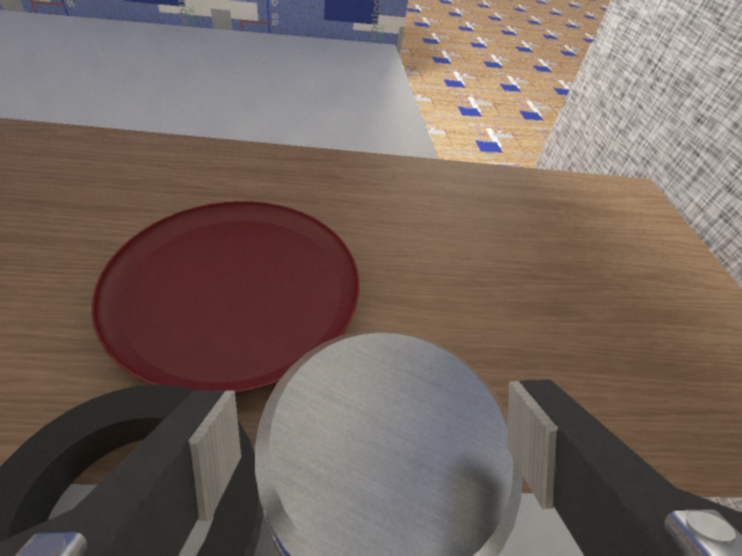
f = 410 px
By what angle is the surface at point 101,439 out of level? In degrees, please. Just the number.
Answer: 90
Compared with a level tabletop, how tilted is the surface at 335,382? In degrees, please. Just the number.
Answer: 0
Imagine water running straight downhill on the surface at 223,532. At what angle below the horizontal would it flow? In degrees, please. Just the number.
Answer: 0
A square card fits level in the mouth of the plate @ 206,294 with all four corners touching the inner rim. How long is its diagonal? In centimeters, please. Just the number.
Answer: 16.1
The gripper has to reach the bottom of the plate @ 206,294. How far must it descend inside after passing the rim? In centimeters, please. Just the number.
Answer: 1.0
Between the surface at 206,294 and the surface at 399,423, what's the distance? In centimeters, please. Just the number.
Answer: 19.6
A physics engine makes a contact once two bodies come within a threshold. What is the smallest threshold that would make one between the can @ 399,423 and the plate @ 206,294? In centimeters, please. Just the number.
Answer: 4.2
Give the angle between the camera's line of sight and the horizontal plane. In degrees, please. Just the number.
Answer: 47
